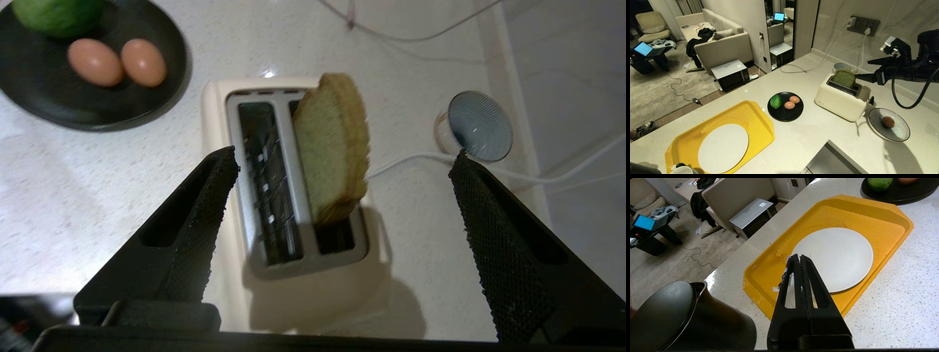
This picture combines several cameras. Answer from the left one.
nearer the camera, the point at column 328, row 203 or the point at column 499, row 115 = the point at column 328, row 203
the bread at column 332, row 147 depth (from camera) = 21.3 centimeters
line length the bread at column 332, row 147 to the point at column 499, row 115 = 41.0 centimeters
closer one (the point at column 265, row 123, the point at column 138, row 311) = the point at column 138, row 311
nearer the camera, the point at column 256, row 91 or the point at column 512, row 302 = the point at column 512, row 302
